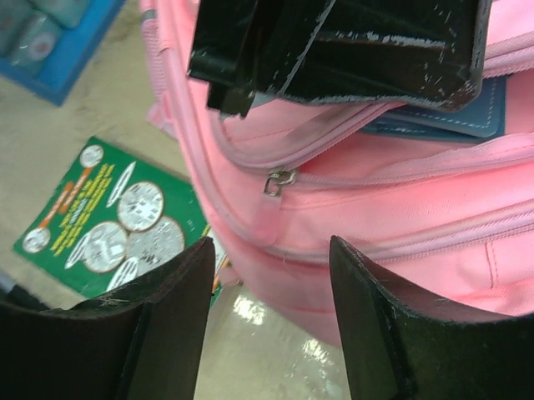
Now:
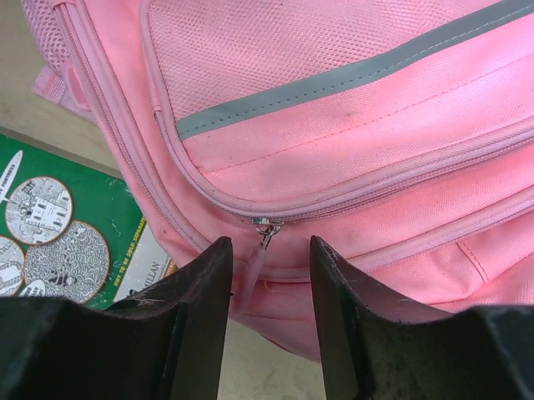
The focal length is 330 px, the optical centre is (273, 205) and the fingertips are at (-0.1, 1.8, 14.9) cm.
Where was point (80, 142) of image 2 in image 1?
[173, 159]
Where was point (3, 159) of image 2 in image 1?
[122, 168]
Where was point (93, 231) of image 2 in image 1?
[174, 225]
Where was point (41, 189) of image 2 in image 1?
[143, 191]
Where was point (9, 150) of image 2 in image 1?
[126, 161]
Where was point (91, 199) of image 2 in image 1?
[176, 201]
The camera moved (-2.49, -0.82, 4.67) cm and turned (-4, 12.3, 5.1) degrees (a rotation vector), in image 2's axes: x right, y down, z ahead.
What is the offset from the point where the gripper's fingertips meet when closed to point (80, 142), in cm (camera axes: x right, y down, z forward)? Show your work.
Match in image 1: (173, 159)
Lens distortion: small
Without the rotation = (173, 159) rotated by (4, -12.3, -5.1) degrees = (82, 143)
Shift in x = 82 - 80 = 2 px, too small to triangulate
Depth ≈ 23.5 cm
Right of the camera ≈ -14.0 cm
Down from the camera ≈ -4.5 cm
Offset = (right, down, depth) - fingertips = (-14.0, -4.5, 23.5) - (-0.1, 1.8, 14.9) = (-13.9, -6.3, 8.6) cm
Between the fingers? no
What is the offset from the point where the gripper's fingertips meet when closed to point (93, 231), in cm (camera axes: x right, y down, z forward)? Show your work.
Match in image 1: (174, 225)
Lens distortion: small
Without the rotation = (174, 225) rotated by (4, -12.3, -5.1) degrees = (92, 216)
Shift in y = 216 - 231 = -15 px
Pixels from centre = 216 - 205 = 11 px
Depth = (focal length * move down - pixels from centre * move ahead) / shift = (330 * (-0.82) - 11 * 4.67) / (-15) = (-270.6 - 51.37) / (-15) = -321.97 / (-15) = 21.5 cm
Right of the camera ≈ -11.9 cm
Down from the camera ≈ 1.7 cm
Offset = (right, down, depth) - fingertips = (-11.9, 1.7, 21.5) - (-0.1, 1.8, 14.9) = (-11.8, -0.1, 6.6) cm
Between the fingers? no
